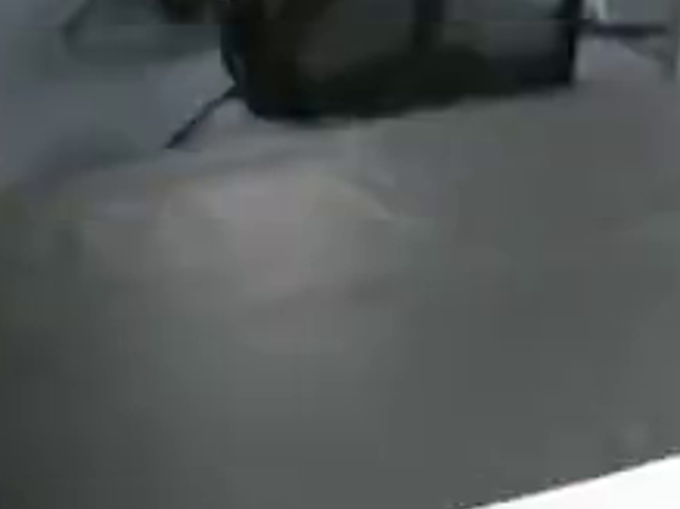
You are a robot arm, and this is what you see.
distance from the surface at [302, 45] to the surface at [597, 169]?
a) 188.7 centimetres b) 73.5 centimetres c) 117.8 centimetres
c) 117.8 centimetres

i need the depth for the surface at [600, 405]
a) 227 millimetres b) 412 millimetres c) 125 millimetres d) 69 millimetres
b) 412 millimetres

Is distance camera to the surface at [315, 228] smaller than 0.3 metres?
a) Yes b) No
b) No

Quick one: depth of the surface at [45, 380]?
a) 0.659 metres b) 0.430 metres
b) 0.430 metres

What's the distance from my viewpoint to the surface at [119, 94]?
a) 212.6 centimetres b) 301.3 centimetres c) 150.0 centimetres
b) 301.3 centimetres

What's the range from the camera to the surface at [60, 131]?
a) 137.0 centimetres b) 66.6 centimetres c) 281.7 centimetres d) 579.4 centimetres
c) 281.7 centimetres

